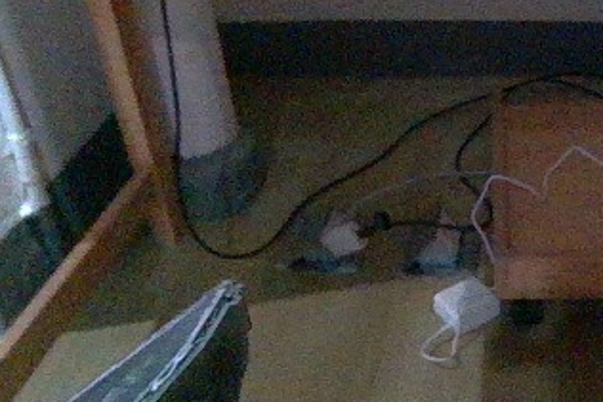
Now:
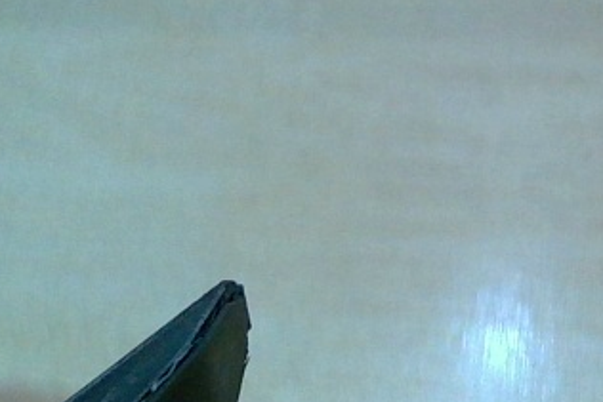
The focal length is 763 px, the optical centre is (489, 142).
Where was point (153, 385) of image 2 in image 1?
on the gripper
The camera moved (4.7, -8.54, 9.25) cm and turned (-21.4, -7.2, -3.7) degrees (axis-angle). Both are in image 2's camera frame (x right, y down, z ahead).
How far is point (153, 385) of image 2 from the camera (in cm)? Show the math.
In image 1: it moves with the camera, so can't triangulate
Depth: about 7.8 cm
